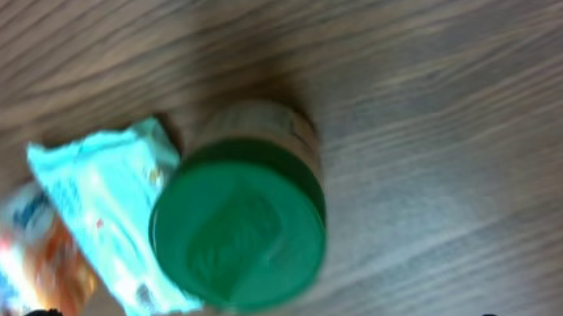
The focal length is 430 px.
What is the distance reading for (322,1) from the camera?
0.200 meters

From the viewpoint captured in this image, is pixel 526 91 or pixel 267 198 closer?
pixel 267 198

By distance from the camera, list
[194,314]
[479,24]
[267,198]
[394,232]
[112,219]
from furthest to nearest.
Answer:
[194,314] > [394,232] > [112,219] > [479,24] > [267,198]

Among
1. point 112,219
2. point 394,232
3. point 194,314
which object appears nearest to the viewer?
point 112,219

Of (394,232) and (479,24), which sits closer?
(479,24)

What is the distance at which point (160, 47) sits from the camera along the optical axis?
8.34 inches

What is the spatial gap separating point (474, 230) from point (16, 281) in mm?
246

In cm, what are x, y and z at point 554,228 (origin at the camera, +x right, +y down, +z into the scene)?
(15.1, 3.9, 23.7)

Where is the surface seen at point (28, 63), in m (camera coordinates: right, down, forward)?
(-0.132, -0.049, 0.219)

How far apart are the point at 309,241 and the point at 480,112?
12.1cm

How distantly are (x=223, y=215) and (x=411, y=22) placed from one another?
4.97 inches

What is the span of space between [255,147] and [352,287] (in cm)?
14.6

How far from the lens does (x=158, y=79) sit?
0.218 m

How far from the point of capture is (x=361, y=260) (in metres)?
0.252

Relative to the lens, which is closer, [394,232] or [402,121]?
[402,121]

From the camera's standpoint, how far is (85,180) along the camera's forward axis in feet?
0.686

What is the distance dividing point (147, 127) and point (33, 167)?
0.227 feet

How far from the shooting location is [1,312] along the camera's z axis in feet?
0.895

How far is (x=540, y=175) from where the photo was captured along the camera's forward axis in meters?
0.226

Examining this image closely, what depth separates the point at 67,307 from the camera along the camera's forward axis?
230 mm

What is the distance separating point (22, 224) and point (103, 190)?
0.154 feet

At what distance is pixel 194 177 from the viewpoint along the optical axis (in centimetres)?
14.6

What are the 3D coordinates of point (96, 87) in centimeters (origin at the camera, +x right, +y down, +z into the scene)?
(-9.7, -3.7, 22.1)
